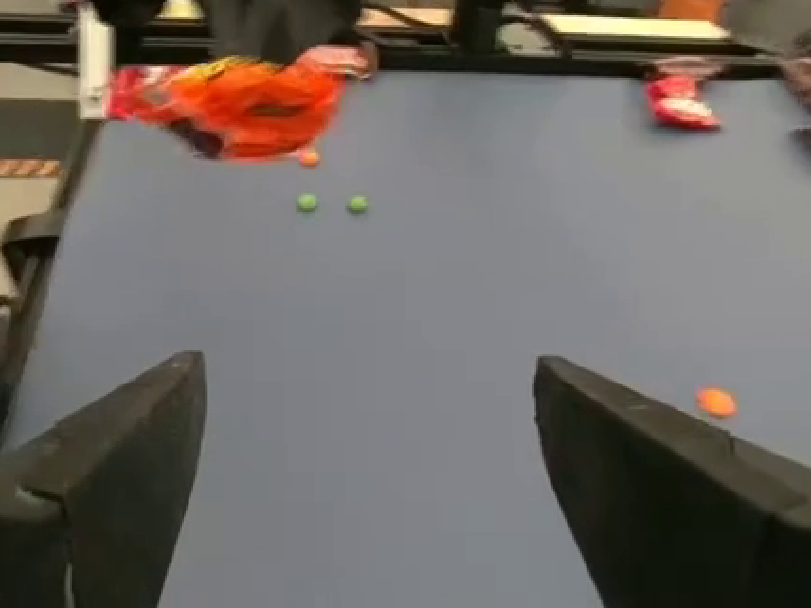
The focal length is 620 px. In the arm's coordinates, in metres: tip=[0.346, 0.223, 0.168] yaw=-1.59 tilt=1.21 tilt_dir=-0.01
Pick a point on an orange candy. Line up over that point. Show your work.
Orange candy: pixel (717, 400)
Spot straight below the gripper: below the picture
Offset right in the picture ≈ 0.204 m
Offset up in the picture ≈ 0.132 m
Picture right, in the arm's axes = (cos(yaw), sin(yaw)) = (cos(-1.59), sin(-1.59)) = (-0.019, -1.000)
Picture up, in the arm's axes = (-sin(yaw), cos(yaw)) = (1.000, -0.019)
Move = offset right × picture right + offset up × picture up = 0.204 × (-0.019, -1.000) + 0.132 × (1.000, -0.019) = (0.128, -0.207) m
New position = tip + move = (0.346, 0.223) + (0.128, -0.207) = (0.474, 0.016) m
Length of the move = √(0.128² + (-0.207)²) = 0.243 m
Lined up already (within 0.02 m)? 0.243 ≥ 0.02, so no
